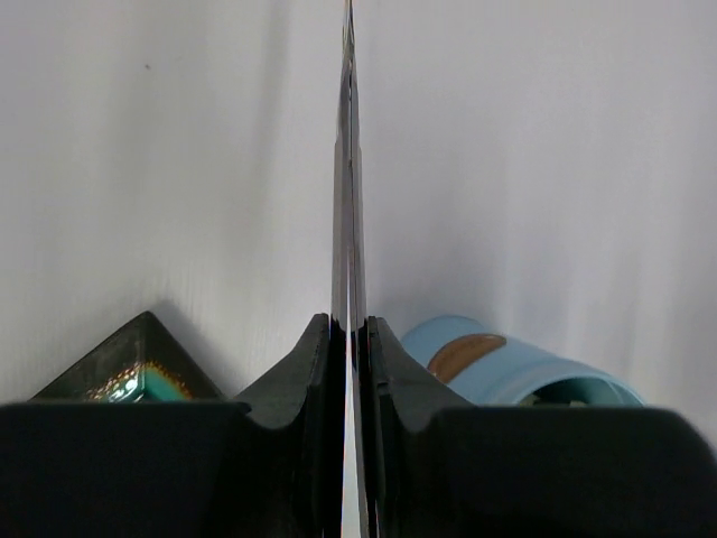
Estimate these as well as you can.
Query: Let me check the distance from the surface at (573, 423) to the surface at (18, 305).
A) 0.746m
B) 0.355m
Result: B
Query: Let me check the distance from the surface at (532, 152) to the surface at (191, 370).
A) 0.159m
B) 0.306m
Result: B
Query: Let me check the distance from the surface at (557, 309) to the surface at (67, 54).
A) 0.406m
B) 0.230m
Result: A
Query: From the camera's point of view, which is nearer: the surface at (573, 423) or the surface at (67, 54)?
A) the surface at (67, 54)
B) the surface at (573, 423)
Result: B
